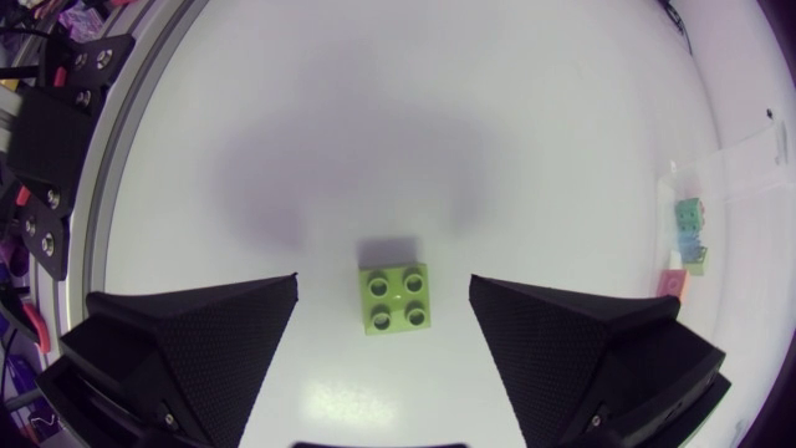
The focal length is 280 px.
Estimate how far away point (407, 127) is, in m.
0.156
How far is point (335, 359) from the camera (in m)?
0.137
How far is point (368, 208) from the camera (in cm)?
14.8
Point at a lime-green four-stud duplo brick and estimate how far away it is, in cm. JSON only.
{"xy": [397, 300], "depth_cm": 12.8}
